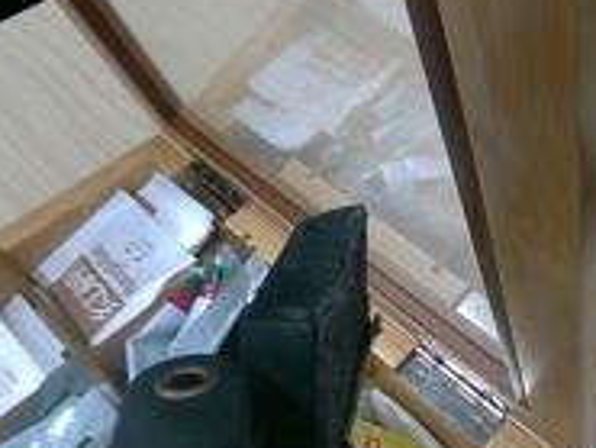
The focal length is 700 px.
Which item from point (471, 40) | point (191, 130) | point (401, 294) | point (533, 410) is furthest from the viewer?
point (191, 130)

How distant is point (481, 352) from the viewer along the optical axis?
0.209 meters

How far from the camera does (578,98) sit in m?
0.076

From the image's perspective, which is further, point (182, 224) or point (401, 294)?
point (182, 224)

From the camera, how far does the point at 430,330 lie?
0.226 m

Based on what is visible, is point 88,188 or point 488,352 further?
point 88,188

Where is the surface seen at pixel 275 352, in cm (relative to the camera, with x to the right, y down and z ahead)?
(-0.2, 1.3, 7.2)

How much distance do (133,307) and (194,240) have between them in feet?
0.114

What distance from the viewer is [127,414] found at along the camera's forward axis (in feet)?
0.219

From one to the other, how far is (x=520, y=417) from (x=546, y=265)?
0.111 metres

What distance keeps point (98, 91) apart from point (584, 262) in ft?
1.430

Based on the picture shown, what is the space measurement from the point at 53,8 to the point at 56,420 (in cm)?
41.5

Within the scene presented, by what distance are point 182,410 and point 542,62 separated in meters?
0.053

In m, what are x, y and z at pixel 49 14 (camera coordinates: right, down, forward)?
(-0.179, -0.156, 0.563)

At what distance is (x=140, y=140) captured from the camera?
0.449 m

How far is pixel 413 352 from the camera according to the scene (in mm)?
233

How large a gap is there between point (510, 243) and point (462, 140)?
0.026 meters

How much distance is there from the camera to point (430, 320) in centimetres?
22.4

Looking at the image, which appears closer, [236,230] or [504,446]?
[504,446]

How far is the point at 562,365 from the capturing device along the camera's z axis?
0.148 metres

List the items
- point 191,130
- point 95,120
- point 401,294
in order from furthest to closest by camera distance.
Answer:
1. point 95,120
2. point 191,130
3. point 401,294

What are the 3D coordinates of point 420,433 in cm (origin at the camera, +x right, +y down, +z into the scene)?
(3.9, 6.7, 22.1)

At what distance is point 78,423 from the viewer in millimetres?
233
